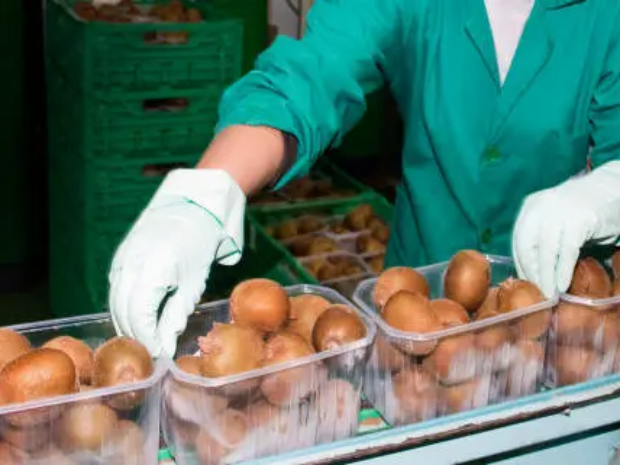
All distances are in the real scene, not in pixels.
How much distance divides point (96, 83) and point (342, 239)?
0.99m

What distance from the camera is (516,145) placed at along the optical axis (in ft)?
5.72

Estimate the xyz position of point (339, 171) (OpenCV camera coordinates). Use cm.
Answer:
(12, -24, 376)

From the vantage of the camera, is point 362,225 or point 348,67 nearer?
point 348,67

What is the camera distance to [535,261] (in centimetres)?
133

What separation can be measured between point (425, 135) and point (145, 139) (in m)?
1.70

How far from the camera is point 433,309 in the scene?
45.4 inches

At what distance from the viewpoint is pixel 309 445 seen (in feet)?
3.43

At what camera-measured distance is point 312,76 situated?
1.52 m

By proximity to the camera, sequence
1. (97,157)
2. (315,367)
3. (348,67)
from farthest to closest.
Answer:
(97,157)
(348,67)
(315,367)

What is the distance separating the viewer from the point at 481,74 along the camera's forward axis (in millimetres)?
1713

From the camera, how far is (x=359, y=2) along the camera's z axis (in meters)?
1.64

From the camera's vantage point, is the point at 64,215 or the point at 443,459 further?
the point at 64,215

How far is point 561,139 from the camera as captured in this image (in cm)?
176

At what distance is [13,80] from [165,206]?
2890 mm

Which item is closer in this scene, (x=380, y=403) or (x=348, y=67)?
(x=380, y=403)

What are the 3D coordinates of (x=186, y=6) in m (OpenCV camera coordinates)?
(-0.50, -0.91, 3.79)

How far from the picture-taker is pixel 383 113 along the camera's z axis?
4.54 metres

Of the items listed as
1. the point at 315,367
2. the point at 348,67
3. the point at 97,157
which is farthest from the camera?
the point at 97,157

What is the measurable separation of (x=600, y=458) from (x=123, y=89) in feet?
7.75

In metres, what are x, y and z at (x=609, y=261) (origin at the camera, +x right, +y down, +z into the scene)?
(0.46, 0.04, 1.45)

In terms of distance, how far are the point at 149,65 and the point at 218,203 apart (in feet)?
6.82

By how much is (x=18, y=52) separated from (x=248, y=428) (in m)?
3.24
